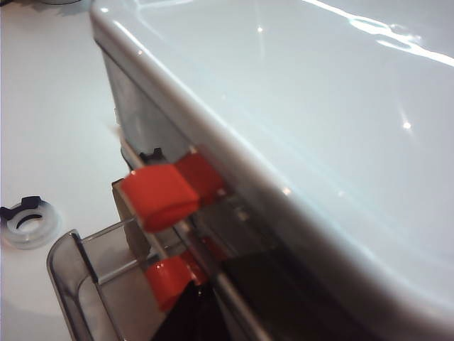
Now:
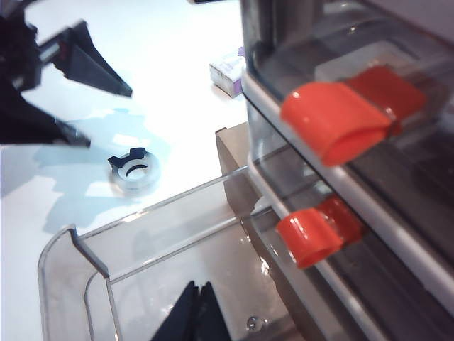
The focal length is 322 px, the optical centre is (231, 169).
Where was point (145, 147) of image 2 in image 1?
[39, 196]
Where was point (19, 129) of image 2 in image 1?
out of view
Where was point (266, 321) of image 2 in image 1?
out of view
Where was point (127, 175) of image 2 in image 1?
[17, 227]
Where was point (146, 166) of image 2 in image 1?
[40, 216]
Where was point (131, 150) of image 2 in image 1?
[23, 199]
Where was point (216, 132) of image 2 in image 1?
[113, 184]
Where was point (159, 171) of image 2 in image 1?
[56, 221]
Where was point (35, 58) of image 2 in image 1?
out of view
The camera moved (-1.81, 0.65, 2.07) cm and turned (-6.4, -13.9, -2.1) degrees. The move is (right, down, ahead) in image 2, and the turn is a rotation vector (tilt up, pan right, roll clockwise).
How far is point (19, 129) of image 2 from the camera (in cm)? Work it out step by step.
In image 1: out of view, so can't triangulate
Estimated depth ≈ 26.6 cm
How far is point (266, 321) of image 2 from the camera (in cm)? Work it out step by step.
In image 1: out of view, so can't triangulate
Estimated depth ≈ 24.4 cm
